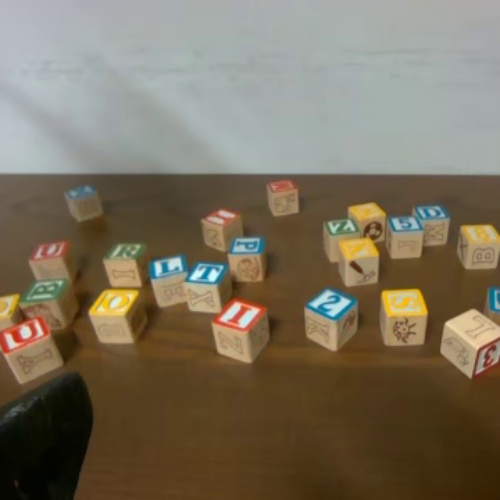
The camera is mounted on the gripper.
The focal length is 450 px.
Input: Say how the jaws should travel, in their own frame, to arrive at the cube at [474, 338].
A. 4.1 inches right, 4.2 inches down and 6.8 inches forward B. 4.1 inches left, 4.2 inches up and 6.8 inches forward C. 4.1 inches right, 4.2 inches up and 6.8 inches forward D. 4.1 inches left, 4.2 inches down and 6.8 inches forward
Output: A
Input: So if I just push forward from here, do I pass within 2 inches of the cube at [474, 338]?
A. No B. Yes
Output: A
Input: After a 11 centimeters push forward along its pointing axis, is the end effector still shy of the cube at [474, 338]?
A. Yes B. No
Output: A
